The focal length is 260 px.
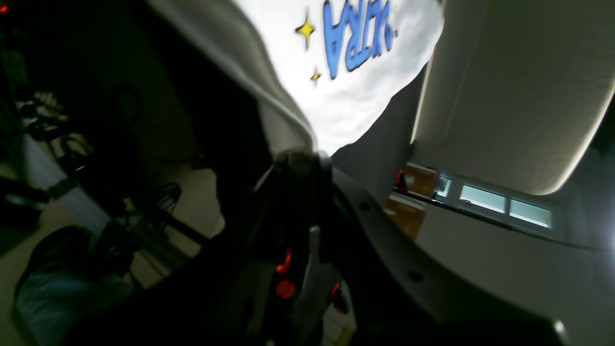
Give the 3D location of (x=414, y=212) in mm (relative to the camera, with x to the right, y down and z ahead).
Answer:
(840, 306, 2073)

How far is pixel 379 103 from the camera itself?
0.406m

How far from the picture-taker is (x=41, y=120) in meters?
0.626

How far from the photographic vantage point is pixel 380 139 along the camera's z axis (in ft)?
1.892

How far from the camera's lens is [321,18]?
0.768 feet

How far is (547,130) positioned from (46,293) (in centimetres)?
134.4

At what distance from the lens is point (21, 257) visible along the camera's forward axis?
65.1 cm

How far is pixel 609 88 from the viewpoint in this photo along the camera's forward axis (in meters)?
0.605

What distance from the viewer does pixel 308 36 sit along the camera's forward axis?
226mm

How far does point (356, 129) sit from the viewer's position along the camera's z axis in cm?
36.7

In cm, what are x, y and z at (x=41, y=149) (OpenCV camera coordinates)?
(-64.7, -5.8, 63.0)

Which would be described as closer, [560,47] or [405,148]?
[560,47]

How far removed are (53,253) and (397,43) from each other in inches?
38.42

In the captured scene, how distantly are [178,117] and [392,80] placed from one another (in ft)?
2.666

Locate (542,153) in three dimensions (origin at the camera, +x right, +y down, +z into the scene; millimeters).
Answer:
(691, -60, 768)

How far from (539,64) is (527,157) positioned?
27.7cm

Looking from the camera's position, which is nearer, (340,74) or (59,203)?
(340,74)

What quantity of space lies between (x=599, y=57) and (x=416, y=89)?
1.296 ft

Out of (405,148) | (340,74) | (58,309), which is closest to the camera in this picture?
(340,74)

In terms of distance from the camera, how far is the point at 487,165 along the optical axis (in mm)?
886

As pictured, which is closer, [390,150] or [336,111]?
[336,111]

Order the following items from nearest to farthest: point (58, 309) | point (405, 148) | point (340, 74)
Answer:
point (340, 74)
point (58, 309)
point (405, 148)

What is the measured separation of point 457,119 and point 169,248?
102.4 centimetres
